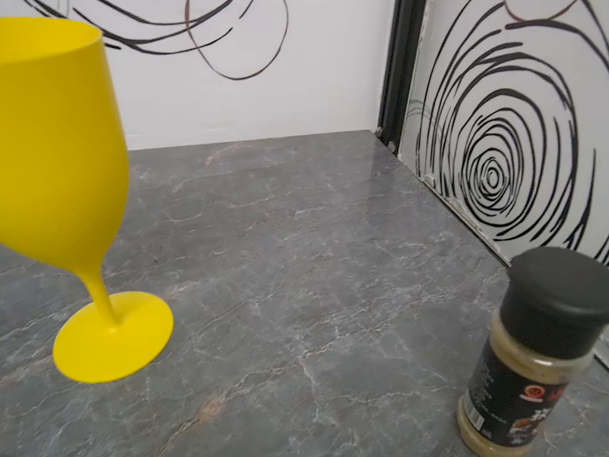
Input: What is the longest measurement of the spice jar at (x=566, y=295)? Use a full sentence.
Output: At its longest, the spice jar at (x=566, y=295) measures roughly 0.109 m.
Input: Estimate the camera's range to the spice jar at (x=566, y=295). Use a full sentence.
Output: From the viewpoint of this photo, the spice jar at (x=566, y=295) is 0.141 m away.
